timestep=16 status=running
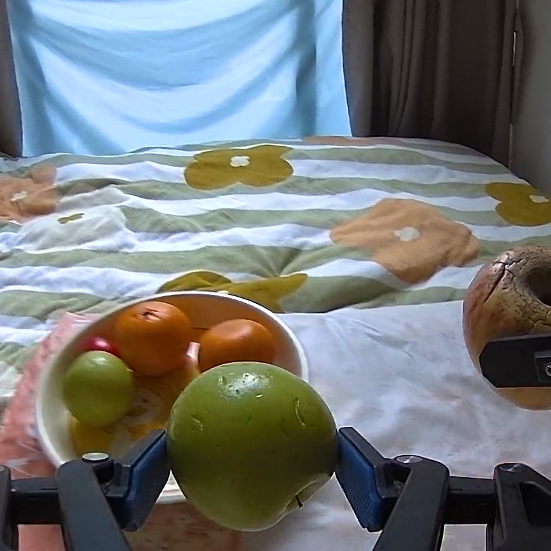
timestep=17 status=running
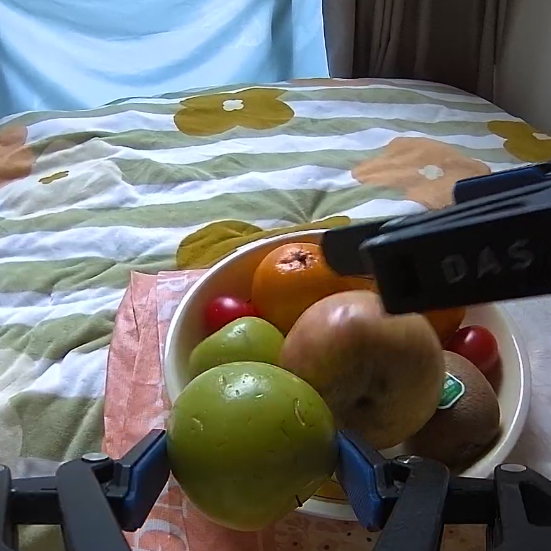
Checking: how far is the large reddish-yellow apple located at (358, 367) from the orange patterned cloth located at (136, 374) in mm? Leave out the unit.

146

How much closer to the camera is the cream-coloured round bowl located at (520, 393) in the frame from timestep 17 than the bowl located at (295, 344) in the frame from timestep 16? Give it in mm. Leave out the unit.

133

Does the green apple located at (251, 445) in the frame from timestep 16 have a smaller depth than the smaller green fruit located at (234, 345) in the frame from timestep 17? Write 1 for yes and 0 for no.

1

